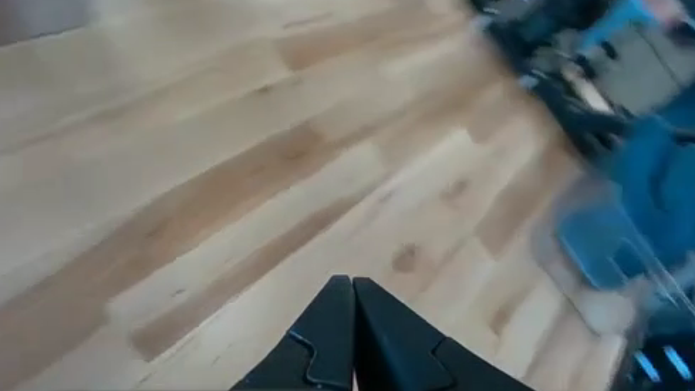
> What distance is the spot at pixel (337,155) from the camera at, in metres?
0.419 m
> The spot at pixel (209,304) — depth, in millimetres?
298 mm
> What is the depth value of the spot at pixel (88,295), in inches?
10.2 in
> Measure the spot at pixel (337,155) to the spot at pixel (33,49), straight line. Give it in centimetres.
24.4 cm
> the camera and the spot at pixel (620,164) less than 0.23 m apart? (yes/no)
no
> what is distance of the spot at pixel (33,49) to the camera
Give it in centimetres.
30.5 cm
